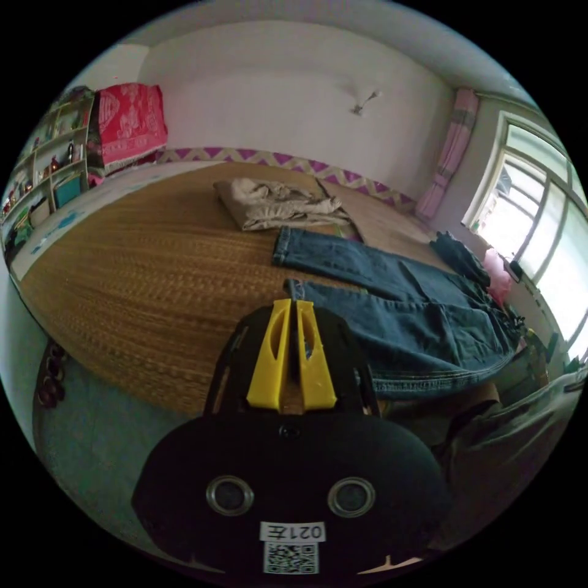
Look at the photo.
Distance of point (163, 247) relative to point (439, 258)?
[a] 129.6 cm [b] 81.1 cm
a
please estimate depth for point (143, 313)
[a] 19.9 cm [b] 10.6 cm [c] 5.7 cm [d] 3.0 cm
a
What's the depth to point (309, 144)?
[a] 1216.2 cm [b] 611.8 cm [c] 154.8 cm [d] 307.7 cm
c
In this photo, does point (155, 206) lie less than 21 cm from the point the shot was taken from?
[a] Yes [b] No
b
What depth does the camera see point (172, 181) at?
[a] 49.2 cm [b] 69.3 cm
b
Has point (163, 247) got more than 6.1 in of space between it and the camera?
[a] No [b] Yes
b
